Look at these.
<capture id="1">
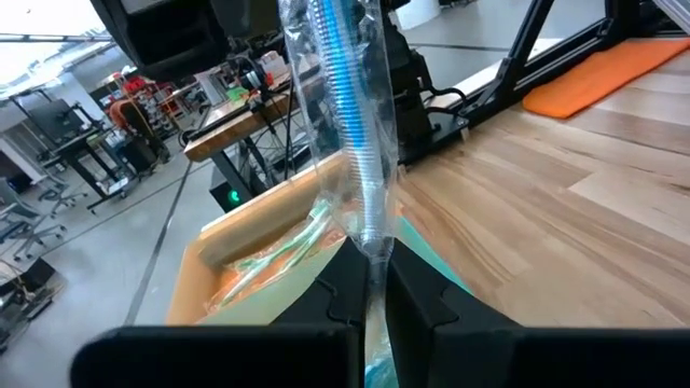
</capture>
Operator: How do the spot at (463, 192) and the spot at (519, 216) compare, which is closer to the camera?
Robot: the spot at (519, 216)
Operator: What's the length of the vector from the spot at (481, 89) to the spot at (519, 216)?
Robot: roughly 0.293 meters
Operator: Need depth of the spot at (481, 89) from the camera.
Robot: roughly 0.558 meters
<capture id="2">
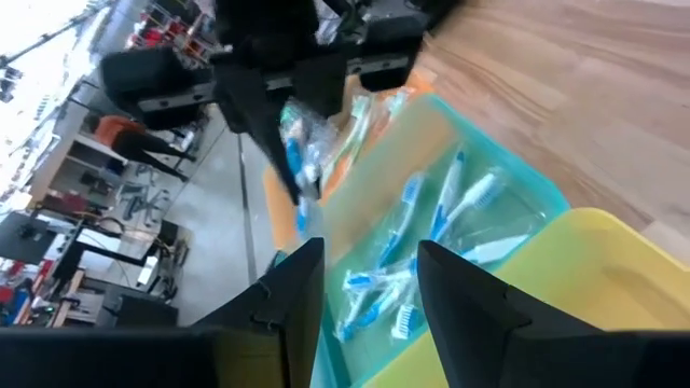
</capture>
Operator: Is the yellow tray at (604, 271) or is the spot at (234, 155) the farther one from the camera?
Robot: the spot at (234, 155)
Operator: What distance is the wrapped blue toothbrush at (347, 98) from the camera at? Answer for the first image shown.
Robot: roughly 0.097 meters
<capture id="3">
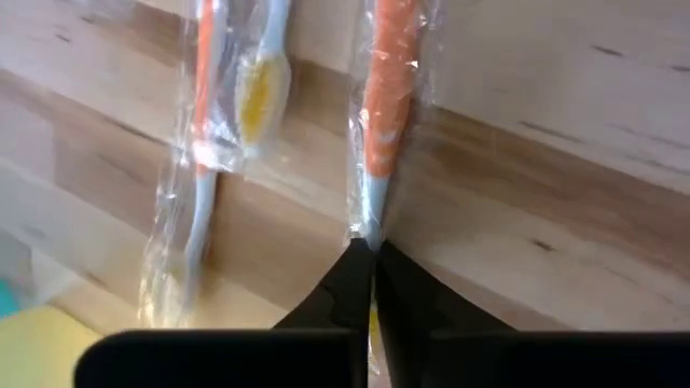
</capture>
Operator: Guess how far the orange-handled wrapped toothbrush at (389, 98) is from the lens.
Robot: roughly 0.095 meters
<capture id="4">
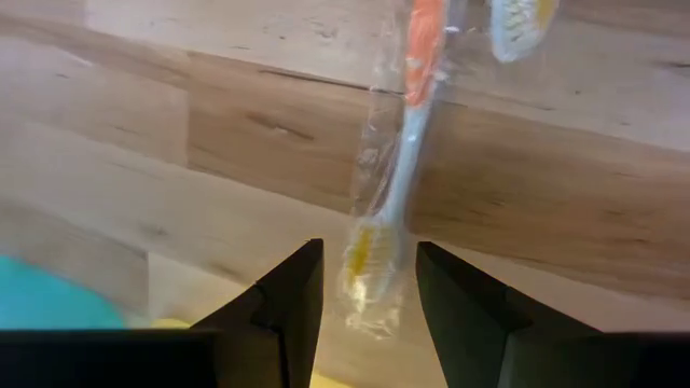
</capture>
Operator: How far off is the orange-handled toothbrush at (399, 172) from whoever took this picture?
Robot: roughly 0.113 meters
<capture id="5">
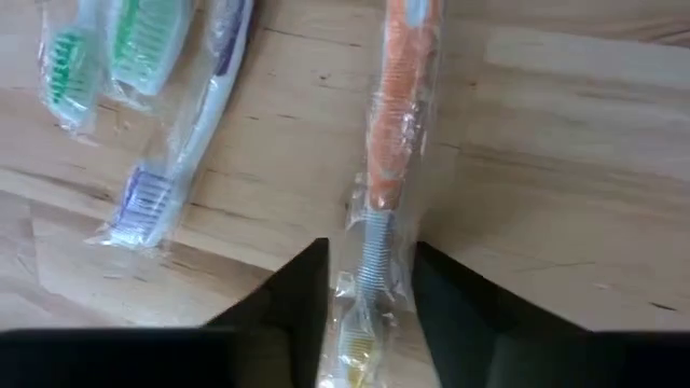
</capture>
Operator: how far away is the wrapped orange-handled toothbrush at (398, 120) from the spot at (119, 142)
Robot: roughly 0.102 meters
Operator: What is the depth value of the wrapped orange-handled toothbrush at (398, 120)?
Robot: roughly 0.089 meters
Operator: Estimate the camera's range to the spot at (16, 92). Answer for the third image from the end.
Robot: roughly 0.150 meters
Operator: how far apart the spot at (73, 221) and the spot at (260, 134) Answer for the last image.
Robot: roughly 0.095 meters
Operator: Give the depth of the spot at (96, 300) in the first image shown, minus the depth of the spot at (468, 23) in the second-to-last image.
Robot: 2.501 meters
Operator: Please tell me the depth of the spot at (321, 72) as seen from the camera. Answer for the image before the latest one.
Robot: roughly 0.112 meters
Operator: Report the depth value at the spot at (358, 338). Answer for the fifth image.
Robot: roughly 0.109 meters
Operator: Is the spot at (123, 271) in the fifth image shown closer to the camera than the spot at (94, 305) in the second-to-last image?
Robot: yes
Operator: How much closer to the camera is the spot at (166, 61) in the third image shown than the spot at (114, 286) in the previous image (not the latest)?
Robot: 0.050 meters
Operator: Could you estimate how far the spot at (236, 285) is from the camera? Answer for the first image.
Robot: roughly 0.424 meters
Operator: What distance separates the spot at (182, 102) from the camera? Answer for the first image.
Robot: roughly 5.095 meters
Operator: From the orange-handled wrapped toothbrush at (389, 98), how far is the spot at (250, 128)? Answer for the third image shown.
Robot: roughly 0.045 meters
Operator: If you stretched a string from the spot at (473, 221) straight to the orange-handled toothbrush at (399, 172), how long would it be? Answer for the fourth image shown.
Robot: roughly 0.028 meters
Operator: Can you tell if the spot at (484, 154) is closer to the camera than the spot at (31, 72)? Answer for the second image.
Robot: yes
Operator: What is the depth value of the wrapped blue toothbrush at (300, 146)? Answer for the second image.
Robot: roughly 0.199 meters
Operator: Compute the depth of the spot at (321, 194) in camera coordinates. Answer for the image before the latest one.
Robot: roughly 0.123 meters
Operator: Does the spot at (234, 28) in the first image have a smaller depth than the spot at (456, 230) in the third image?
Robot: no
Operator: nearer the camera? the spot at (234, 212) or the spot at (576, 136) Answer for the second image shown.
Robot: the spot at (576, 136)
